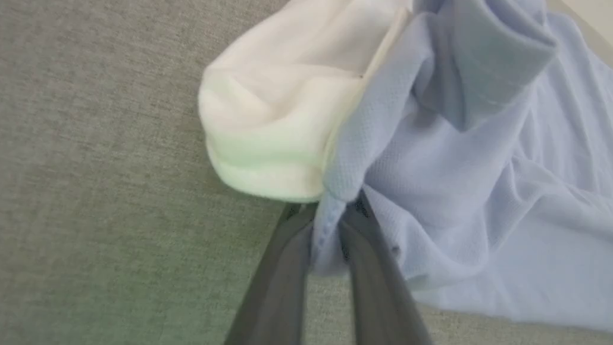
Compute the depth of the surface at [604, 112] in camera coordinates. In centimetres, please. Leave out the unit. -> 24.0
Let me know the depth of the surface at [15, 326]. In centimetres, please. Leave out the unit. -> 8.9
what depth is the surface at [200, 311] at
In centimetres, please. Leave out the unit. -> 10.9
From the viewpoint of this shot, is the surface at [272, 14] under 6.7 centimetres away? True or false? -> False.
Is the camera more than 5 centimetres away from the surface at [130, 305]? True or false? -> True.
